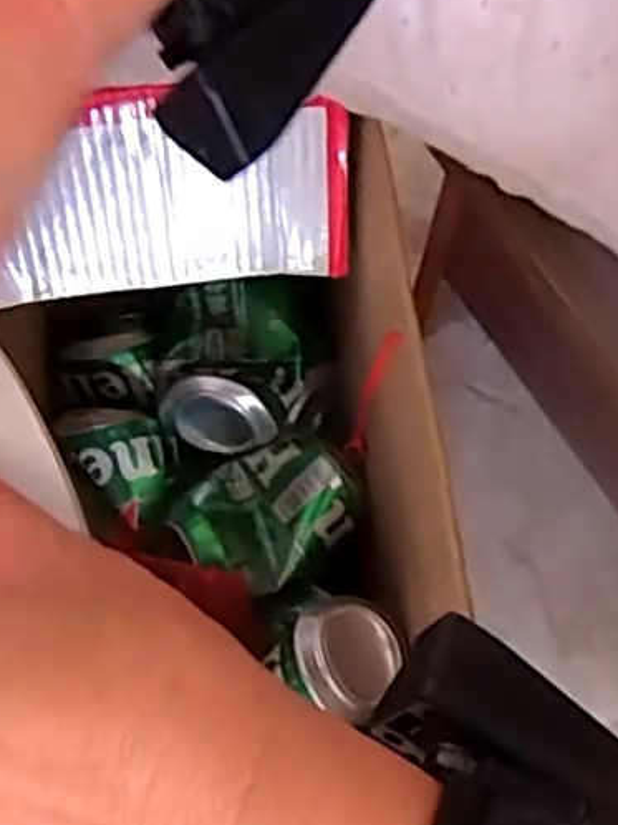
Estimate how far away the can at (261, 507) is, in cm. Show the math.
Opposite edges: (194, 563), (345, 464)
Real size ≈ 9.9 cm
Size in pixels = √((345 − 194)² + (563 − 464)²) = 181 px
Focal length ≈ 970 px
Depth = focal length × real size ÷ size in pixels = 970 × 9.9 ÷ 181 = 53.1 cm
